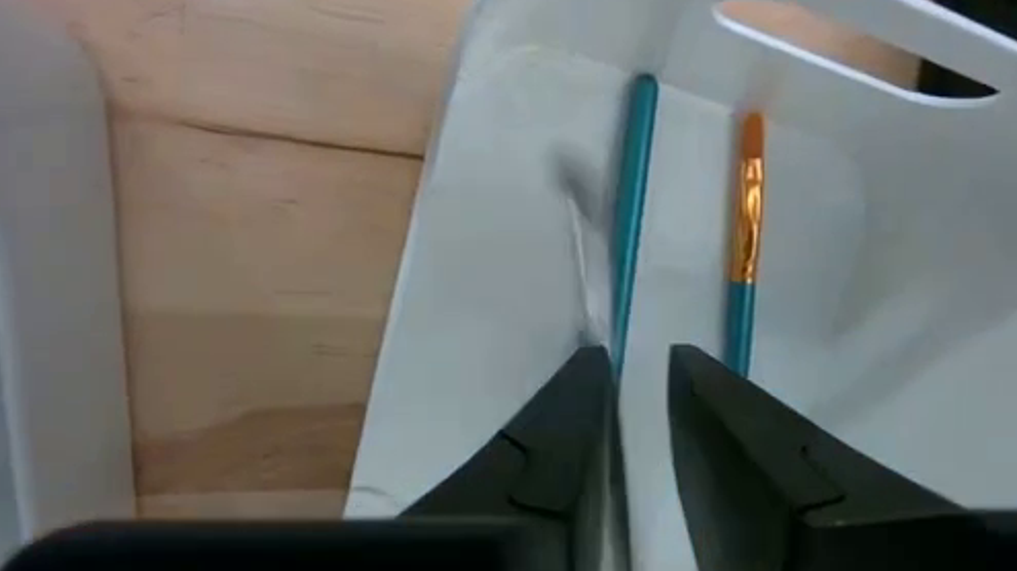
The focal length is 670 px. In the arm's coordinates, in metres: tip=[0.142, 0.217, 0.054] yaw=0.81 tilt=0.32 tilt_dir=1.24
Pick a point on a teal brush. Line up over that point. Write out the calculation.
Teal brush: at (633, 212)
Where the gripper would land: (564, 297)
Gap right in the picture ≈ 0.017 m
Gap up in the picture ≈ 0.020 m
Picture right, in the arm's axes = (cos(yaw), sin(yaw)) = (cos(0.81), sin(0.81)) = (0.689, 0.724)
Picture up, in the arm's axes = (-sin(yaw), cos(yaw)) = (-0.724, 0.689)
Move = gap right · picture right + gap up · picture up = 0.017 · (0.689, 0.724) + 0.020 · (-0.724, 0.689) = (-0.003, 0.026) m
Target = tip + move = (0.142, 0.217) + (-0.003, 0.026) = (0.139, 0.243) m
Length of the move = √((-0.003)² + 0.026²) = 0.026 m
Lined up before the move (within 0.02 m)? 0.026 ≥ 0.02, so no
